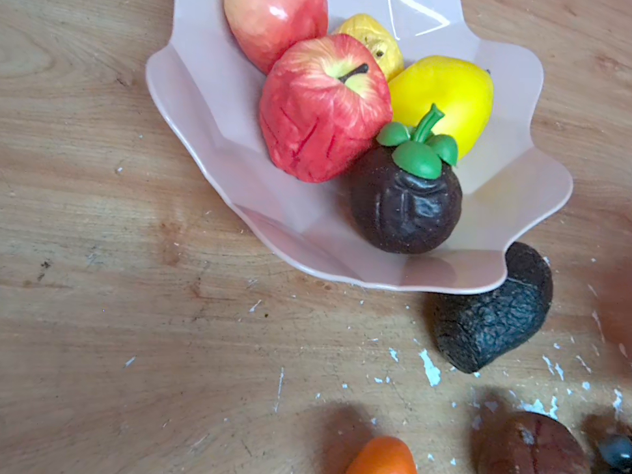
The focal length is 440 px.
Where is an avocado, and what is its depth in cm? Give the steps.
Position in the image: (486, 323)
Edge pixels: (440, 349), (550, 270)
Span in pixels = sqrt((550 - 440)**2 + (349 - 270)**2) = 135 px
True span ~ 7.4 cm
Depth = focal length * true span / span in pixels = 440 * 7.4 / 135 = 24.1 cm
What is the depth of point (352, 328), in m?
0.26
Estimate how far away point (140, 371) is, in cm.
20.9
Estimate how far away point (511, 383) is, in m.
0.28
